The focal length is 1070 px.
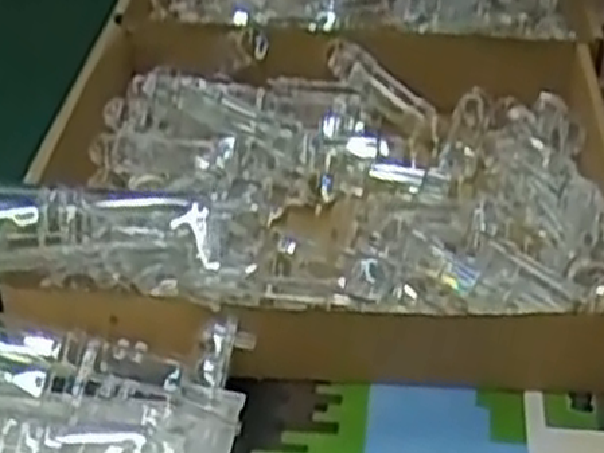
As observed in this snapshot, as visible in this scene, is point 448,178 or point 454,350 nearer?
point 454,350

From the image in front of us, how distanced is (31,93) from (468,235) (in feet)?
3.681

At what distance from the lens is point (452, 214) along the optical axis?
0.571 metres

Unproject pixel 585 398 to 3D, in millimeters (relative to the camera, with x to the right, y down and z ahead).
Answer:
(136, 83, 505)

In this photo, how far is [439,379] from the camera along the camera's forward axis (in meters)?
0.510

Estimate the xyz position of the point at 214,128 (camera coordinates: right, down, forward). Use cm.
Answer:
(-5.2, -5.8, 65.7)

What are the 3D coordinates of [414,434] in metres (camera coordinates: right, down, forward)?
(0.053, 0.097, 0.492)

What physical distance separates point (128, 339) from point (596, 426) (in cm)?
22.2

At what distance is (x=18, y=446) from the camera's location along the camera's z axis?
417 mm

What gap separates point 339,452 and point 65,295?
0.145 m

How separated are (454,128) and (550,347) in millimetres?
225

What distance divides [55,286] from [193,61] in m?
0.256

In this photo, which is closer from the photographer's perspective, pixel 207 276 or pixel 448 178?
pixel 207 276

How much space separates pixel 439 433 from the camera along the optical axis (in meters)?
0.492

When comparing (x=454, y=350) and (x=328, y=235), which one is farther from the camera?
(x=328, y=235)

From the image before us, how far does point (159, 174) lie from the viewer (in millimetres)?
614

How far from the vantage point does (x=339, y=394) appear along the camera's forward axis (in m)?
0.514

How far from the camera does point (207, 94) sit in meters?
0.653

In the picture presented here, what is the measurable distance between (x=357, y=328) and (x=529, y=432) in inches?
3.69

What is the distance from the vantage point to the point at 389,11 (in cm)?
78.4

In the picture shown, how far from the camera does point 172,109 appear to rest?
2.150 feet
